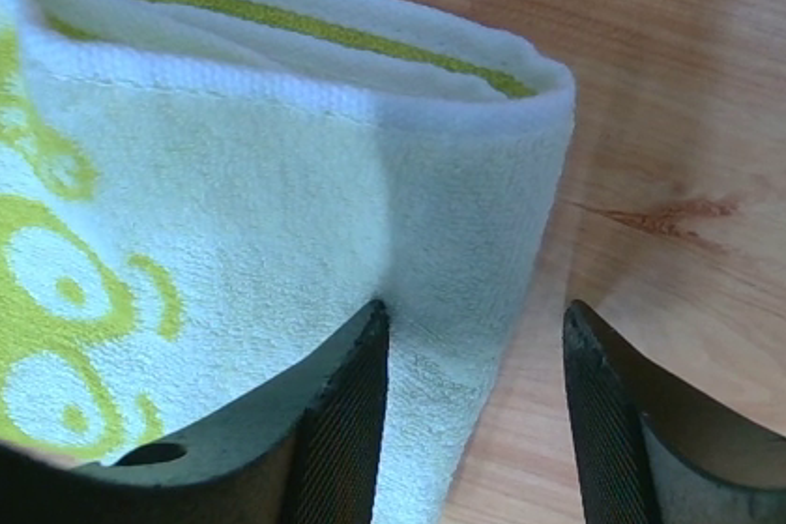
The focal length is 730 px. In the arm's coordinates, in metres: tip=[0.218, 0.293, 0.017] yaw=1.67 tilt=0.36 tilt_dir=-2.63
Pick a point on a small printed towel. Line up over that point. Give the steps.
Small printed towel: pixel (173, 154)
Where the gripper would land: (476, 326)
Offset right in the picture ≈ -0.052 m
Offset up in the picture ≈ 0.039 m
Picture right, in the arm's axes = (cos(yaw), sin(yaw)) = (cos(1.67), sin(1.67)) = (-0.099, 0.995)
Picture up, in the arm's axes = (-sin(yaw), cos(yaw)) = (-0.995, -0.099)
Move = offset right × picture right + offset up × picture up = -0.052 × (-0.099, 0.995) + 0.039 × (-0.995, -0.099) = (-0.034, -0.056) m
Target = tip + move = (0.218, 0.293) + (-0.034, -0.056) = (0.184, 0.237) m
Distance to move = √((-0.034)² + (-0.056)²) = 0.066 m
Lined up before the move (within 0.02 m)? 0.066 ≥ 0.02, so no
